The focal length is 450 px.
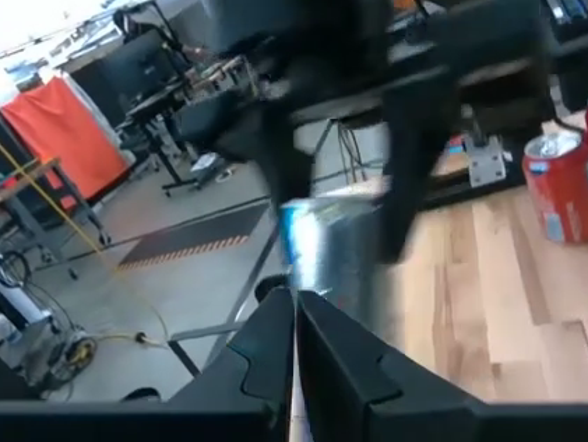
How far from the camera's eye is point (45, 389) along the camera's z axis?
2.626 meters

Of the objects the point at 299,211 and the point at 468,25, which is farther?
the point at 299,211

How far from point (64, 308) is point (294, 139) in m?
3.934

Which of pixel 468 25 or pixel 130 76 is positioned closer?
pixel 468 25

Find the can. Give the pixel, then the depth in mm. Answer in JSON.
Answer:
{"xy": [333, 255], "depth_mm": 205}

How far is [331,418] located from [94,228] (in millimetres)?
5024

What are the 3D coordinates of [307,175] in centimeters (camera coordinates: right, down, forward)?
(0.7, -2.5, 25.2)

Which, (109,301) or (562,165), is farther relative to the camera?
(109,301)

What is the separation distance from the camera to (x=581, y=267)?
20.80 inches

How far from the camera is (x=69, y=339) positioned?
3036mm

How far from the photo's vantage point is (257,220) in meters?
3.315

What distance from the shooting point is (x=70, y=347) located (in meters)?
2.919

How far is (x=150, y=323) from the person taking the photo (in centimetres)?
275.8

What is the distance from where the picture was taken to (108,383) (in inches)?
94.58

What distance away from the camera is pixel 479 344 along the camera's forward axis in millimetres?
501

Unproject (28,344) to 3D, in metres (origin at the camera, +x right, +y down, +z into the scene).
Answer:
(-1.897, 0.883, 3.039)

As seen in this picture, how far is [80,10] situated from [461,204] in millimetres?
5619

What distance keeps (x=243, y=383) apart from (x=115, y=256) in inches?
174.20
